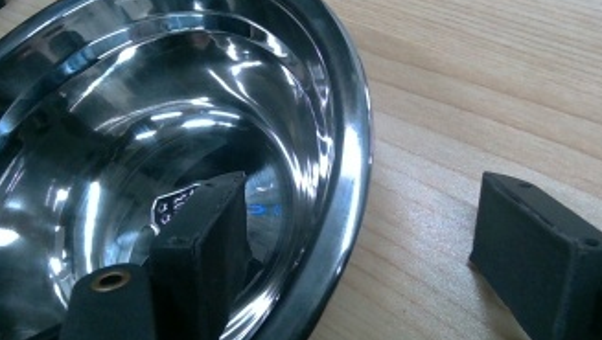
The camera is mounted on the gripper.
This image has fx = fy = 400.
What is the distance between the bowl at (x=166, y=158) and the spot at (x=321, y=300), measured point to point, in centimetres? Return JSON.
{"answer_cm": 7.9}
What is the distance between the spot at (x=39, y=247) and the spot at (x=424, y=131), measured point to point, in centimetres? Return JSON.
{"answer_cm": 11.8}
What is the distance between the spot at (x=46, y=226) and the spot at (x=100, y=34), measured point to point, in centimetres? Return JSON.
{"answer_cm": 6.3}
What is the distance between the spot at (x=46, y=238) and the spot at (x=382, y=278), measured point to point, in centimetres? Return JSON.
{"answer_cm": 9.6}
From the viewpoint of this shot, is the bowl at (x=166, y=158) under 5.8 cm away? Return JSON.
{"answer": false}
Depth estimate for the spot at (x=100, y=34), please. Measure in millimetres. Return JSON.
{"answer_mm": 134}
